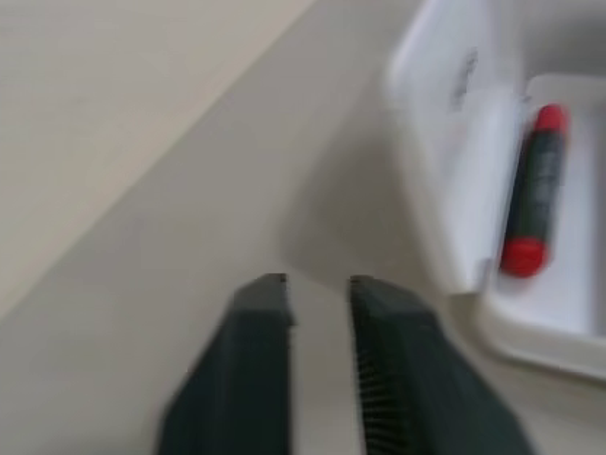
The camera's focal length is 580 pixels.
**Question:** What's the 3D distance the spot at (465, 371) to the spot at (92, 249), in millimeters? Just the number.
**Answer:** 221

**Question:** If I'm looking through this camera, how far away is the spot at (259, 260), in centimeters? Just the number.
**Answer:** 23.7

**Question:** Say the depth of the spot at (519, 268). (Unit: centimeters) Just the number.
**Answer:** 21.8

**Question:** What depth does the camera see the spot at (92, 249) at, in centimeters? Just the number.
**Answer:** 25.7

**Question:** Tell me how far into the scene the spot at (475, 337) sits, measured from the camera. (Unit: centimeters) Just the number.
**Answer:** 20.0

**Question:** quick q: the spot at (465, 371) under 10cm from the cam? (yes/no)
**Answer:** yes

